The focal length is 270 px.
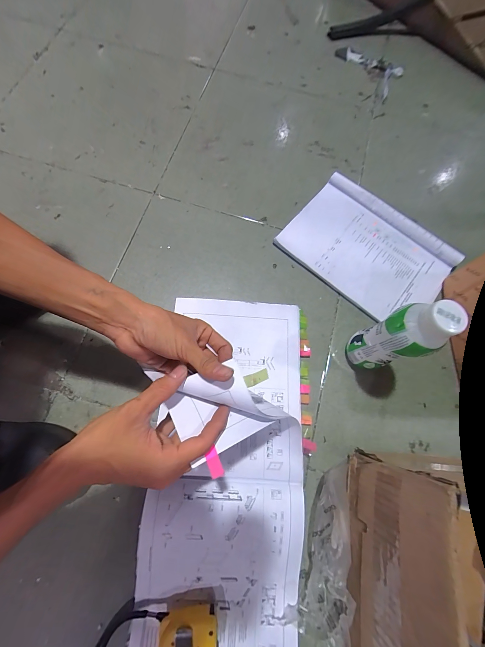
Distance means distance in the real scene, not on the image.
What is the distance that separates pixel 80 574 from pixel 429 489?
43.5 centimetres

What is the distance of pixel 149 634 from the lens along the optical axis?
1.116 feet

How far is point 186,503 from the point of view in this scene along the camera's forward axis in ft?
1.168

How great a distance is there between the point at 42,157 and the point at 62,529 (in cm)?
65.1

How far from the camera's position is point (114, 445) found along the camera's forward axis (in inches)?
9.25

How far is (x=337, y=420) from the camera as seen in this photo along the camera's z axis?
0.429 meters

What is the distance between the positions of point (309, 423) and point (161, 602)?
29.8cm

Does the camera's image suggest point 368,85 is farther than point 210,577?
Yes

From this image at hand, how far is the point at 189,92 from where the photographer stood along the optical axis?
2.009 ft

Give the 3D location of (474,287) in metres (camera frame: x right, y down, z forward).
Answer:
(0.363, -0.057, 0.423)

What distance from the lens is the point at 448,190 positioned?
0.572 m

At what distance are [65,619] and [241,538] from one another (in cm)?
24.1

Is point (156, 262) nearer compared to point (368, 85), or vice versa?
point (156, 262)

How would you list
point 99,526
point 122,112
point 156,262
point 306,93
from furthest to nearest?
point 306,93 → point 122,112 → point 156,262 → point 99,526

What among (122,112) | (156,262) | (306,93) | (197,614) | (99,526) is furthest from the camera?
(306,93)

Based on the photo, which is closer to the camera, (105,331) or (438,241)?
(105,331)

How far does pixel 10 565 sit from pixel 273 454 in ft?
1.212

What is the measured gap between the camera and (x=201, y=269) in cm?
50.3

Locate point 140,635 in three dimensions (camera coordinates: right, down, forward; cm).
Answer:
(-12.8, 39.1, 34.0)

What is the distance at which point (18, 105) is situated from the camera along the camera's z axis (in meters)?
0.581

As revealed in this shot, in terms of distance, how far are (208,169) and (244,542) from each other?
2.096 ft

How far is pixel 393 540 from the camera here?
0.928ft

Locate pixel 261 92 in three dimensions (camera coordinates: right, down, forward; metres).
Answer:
(0.045, -0.536, 0.631)
